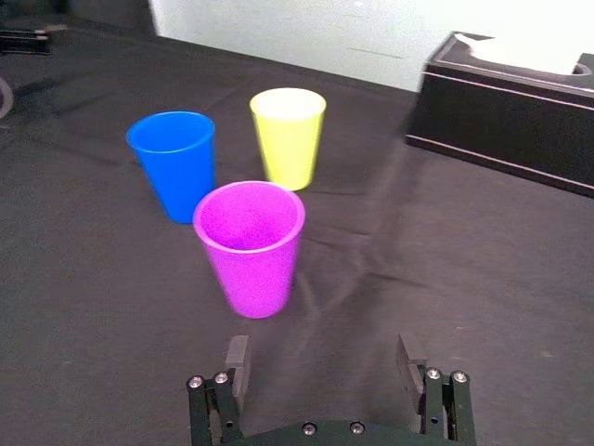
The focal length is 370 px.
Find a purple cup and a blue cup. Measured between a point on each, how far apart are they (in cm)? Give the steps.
Purple cup: pixel (248, 222), depth ~ 26.0 cm
Blue cup: pixel (172, 143), depth ~ 32.3 cm
Difference in the image plane ~ 10.5 cm
Depth difference = 32.3 - 26.0 = 6.3 cm
Straight-line distance = sqrt(difference in the image plane**2 + depth difference**2) = sqrt(10.5**2 + 6.3**2) = 12.2 cm
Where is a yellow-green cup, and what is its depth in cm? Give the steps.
Position in the image: (291, 124)
Edge pixels: (256, 132), (318, 143)
Span in the image = sqrt((318 - 256)**2 + (143 - 132)**2) = 63 px
Real span ~ 5.6 cm
Depth = focal length * real span / span in the image = 370 * 5.6 / 63 = 32.9 cm
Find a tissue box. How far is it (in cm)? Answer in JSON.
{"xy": [516, 121], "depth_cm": 35.7}
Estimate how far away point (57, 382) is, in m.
0.23
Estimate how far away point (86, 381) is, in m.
0.23
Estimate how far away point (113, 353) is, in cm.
24.1
